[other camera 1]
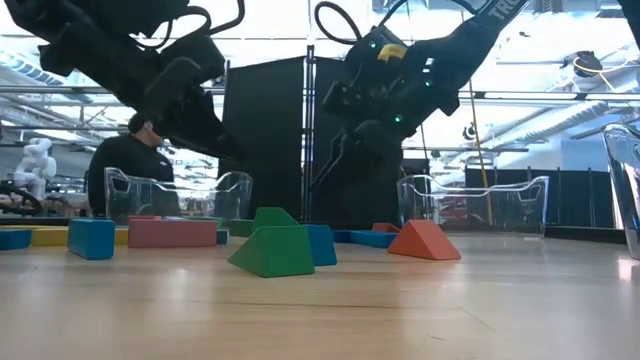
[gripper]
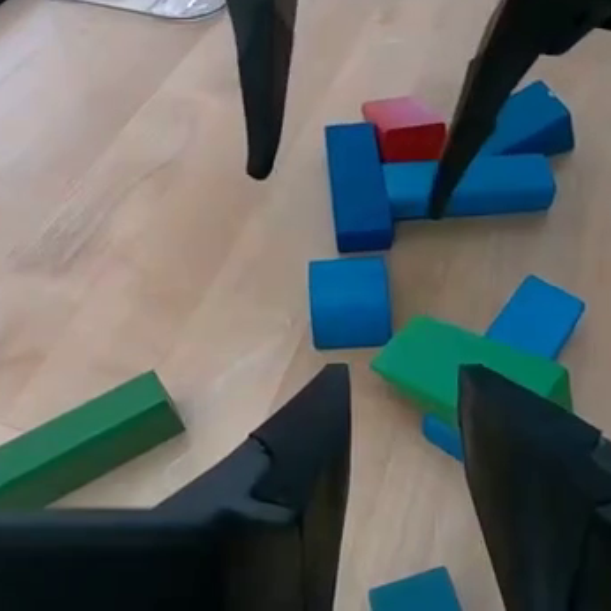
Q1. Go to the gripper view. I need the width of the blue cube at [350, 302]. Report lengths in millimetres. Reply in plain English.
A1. In reality, the blue cube at [350, 302] is 30 mm wide.

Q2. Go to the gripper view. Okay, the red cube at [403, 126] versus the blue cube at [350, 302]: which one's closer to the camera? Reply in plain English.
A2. Between the red cube at [403, 126] and the blue cube at [350, 302], the one more in the foreground is the blue cube.

